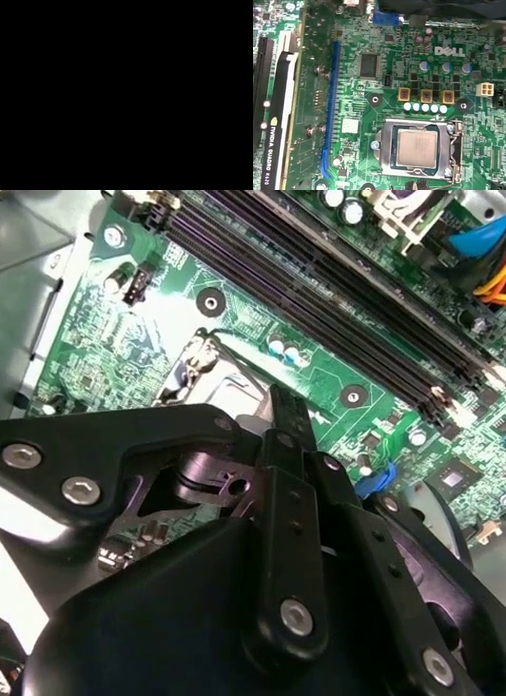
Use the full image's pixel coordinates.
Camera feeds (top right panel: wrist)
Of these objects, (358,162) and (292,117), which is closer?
(292,117)

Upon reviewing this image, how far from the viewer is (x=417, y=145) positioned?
0.19 metres

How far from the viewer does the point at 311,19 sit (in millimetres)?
142

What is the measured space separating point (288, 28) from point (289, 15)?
1.2 cm

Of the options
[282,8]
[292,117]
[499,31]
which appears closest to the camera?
[292,117]

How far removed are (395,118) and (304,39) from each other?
0.10 meters

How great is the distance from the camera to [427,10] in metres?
0.15

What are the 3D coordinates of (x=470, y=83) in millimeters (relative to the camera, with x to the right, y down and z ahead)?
(78, -10, 196)

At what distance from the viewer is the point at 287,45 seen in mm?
190

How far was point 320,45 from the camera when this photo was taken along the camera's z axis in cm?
16.2

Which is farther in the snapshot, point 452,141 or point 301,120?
point 452,141

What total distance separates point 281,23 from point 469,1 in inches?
6.26

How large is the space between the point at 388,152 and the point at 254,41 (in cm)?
15.2

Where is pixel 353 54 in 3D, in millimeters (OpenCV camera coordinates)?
(-23, -35, 203)

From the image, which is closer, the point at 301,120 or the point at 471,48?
the point at 301,120

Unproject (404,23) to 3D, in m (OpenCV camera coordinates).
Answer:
(0.022, -0.063, 0.202)

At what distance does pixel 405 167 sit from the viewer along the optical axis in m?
0.19

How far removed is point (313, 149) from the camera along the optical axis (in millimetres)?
165

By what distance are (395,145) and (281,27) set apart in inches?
5.65

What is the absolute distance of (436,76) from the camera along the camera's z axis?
0.648 feet

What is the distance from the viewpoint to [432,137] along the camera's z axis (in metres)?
0.19

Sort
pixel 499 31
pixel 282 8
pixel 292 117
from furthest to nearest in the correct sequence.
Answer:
pixel 282 8
pixel 499 31
pixel 292 117

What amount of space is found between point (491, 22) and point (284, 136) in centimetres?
16.4
